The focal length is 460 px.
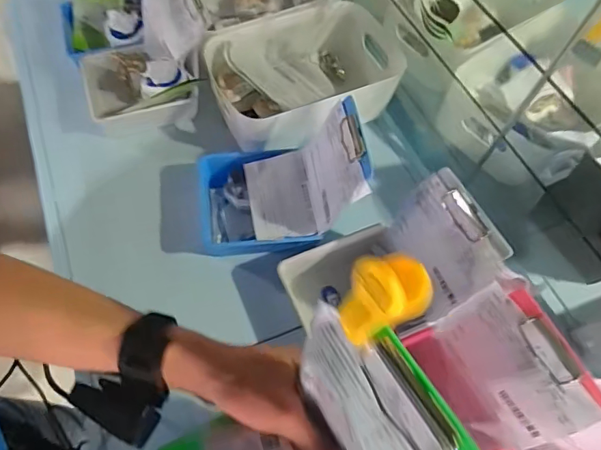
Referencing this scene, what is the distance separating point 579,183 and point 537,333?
0.221 metres

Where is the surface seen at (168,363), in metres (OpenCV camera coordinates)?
(-0.105, 0.109, 0.355)

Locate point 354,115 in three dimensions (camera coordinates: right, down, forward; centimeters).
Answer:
(6.5, -13.5, 56.1)

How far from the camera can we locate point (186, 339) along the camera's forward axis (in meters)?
0.353

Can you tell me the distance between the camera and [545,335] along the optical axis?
46.3 centimetres

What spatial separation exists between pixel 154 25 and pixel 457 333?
0.614 metres

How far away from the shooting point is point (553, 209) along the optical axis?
731 millimetres

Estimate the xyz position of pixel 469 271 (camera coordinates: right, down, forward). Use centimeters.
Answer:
(18.8, 5.1, 53.1)

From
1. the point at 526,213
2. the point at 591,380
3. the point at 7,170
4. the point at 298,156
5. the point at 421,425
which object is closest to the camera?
the point at 421,425

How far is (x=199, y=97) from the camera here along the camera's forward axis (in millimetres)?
754

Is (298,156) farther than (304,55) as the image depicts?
No

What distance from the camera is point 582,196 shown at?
58.5cm

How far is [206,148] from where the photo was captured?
0.756m

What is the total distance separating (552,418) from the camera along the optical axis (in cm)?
46.0

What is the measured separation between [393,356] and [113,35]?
0.760m

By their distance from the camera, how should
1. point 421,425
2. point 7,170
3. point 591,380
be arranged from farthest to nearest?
point 7,170, point 591,380, point 421,425

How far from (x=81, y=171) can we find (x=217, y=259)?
28.6 cm

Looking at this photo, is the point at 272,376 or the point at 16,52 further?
the point at 16,52

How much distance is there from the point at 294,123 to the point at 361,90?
4.54 inches

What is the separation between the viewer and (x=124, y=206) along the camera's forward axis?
0.712m

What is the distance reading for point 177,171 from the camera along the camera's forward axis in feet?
2.422

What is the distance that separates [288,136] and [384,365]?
1.694ft

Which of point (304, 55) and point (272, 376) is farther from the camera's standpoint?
point (304, 55)
